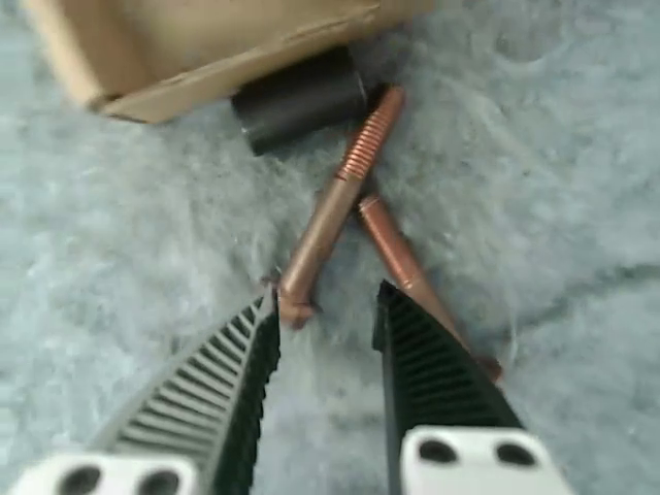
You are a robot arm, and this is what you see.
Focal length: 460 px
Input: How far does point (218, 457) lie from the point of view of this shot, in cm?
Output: 7.6 cm
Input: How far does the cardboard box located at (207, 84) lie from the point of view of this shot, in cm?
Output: 11.3 cm
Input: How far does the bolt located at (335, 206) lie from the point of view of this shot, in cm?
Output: 13.4 cm
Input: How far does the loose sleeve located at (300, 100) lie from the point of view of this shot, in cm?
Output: 12.6 cm
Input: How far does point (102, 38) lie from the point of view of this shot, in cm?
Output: 11.1 cm
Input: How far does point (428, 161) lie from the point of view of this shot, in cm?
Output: 13.7 cm
